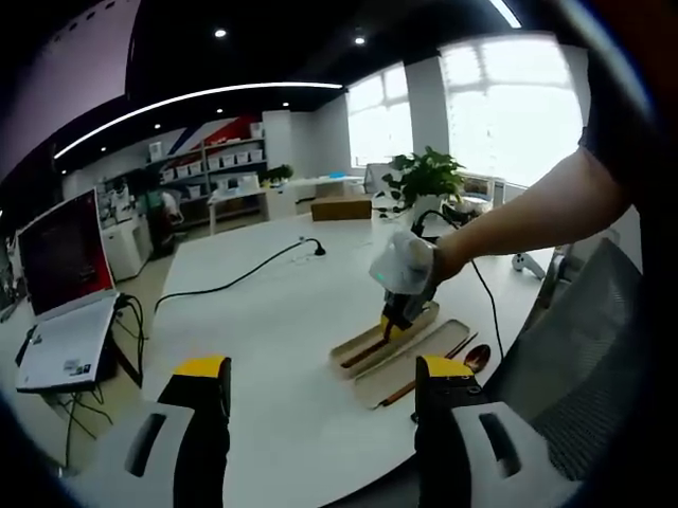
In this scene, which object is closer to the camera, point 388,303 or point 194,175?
point 388,303

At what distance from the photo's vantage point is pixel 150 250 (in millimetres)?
3309

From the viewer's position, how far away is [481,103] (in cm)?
173.3

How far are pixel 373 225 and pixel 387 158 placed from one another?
10.408 feet

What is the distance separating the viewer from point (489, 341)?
0.318 metres

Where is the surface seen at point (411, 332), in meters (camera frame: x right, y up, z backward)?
(0.147, -0.138, -0.372)

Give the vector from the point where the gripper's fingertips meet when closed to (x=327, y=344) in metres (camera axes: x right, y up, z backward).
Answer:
(-0.002, -0.105, -0.253)

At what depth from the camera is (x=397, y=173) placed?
1100 mm

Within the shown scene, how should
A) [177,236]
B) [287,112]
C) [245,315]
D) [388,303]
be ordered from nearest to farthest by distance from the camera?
[388,303], [245,315], [177,236], [287,112]

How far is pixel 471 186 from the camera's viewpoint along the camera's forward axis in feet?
5.970

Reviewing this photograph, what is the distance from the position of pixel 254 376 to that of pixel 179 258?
30.07 inches

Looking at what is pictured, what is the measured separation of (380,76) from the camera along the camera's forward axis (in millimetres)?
3037

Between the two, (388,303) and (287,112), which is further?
(287,112)

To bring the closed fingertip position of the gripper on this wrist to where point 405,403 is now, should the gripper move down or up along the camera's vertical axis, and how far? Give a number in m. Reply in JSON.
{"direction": "down", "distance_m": 0.153}

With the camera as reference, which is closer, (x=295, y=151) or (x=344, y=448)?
(x=344, y=448)

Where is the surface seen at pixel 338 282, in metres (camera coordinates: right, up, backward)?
(0.020, -0.064, -0.573)

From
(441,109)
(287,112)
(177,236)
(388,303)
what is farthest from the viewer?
(287,112)

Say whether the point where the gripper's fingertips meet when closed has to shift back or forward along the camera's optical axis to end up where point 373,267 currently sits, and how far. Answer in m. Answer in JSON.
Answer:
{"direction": "forward", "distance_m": 0.165}

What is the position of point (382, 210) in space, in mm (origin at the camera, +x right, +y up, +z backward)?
(252, 225, -1042)

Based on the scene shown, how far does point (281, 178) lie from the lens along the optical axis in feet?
11.038

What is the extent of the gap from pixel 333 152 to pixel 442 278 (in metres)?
5.431

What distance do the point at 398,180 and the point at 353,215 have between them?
302mm

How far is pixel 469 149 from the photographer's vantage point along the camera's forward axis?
2166mm

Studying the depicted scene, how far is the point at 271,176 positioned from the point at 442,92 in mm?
2880

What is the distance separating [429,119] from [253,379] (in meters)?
3.395

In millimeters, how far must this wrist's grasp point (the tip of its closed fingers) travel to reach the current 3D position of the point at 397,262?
158

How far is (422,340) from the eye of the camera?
359mm
